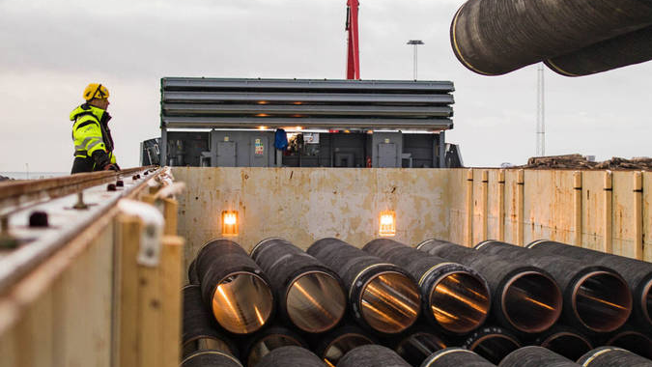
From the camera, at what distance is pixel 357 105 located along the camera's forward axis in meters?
17.8

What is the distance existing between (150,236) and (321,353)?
25.1ft

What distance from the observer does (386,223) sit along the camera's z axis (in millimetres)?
16017

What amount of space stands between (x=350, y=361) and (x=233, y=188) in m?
8.11

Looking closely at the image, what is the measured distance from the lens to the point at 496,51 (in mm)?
9294

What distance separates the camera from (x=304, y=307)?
9701mm

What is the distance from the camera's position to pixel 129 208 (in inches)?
102

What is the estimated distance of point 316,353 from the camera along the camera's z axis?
31.4 ft

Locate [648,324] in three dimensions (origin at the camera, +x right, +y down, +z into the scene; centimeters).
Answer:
(346, 150, 911)

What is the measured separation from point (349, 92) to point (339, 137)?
1272 mm

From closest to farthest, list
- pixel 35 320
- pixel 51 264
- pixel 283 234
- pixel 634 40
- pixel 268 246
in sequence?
pixel 35 320, pixel 51 264, pixel 634 40, pixel 268 246, pixel 283 234

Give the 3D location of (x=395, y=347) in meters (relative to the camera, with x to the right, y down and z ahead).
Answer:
(0.82, 1.94, 10.09)

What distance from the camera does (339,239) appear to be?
1473cm

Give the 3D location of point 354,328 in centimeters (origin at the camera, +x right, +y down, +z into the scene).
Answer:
(34, 171, 1002)

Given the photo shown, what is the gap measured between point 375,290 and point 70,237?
7.86 meters

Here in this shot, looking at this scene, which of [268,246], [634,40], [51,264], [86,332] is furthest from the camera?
[268,246]

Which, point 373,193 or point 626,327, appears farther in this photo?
point 373,193

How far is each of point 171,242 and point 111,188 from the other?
2421 millimetres

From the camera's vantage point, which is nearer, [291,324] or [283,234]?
[291,324]

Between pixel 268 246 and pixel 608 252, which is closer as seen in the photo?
pixel 608 252

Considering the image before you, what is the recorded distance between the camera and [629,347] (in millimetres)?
9292

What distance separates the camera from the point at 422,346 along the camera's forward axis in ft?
33.3

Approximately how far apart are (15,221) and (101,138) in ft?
26.9
